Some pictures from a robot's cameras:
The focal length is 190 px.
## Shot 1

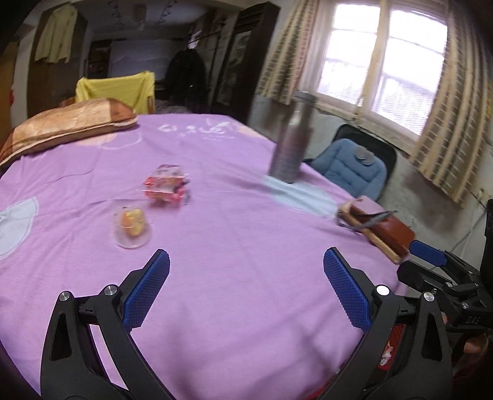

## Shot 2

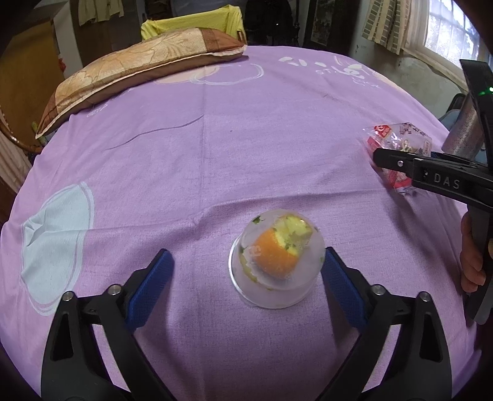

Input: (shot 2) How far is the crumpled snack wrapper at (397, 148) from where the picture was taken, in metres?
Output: Approximately 0.133 m.
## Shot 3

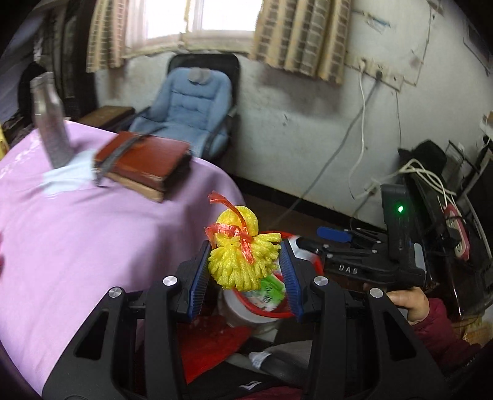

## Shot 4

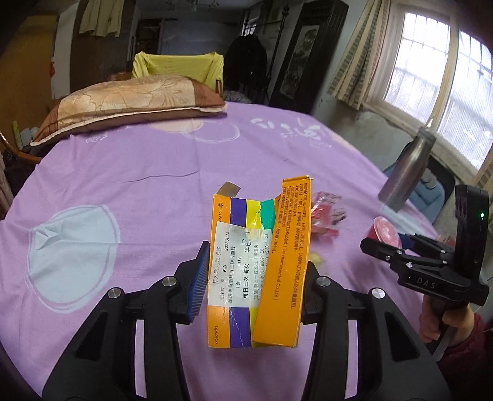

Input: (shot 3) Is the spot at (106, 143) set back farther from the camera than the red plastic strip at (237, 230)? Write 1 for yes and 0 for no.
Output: 1
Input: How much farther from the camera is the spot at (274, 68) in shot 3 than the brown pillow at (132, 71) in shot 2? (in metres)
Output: 0.457 m.
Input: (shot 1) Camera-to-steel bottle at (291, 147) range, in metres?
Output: Approximately 0.391 m.
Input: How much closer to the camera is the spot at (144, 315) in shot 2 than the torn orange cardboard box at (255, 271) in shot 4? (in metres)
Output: 0.040 m.
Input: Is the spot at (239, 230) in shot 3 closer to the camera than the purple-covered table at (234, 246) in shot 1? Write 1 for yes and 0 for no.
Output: 1
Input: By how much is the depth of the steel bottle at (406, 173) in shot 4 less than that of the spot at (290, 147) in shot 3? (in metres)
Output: 0.703 m.
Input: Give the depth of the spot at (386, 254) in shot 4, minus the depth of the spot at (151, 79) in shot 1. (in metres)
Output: -0.848 m.
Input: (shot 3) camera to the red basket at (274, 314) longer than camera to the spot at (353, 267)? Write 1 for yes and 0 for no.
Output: 1
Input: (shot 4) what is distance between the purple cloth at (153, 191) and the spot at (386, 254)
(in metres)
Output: Approximately 0.302 m.
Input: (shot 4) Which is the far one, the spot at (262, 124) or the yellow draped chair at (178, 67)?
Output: The yellow draped chair at (178, 67).
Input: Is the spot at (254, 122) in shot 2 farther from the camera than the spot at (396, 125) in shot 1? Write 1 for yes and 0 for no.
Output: 0
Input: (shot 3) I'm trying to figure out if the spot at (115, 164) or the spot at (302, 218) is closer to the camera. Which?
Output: The spot at (115, 164).
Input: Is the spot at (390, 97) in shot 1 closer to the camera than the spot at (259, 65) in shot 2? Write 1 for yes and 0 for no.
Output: 0
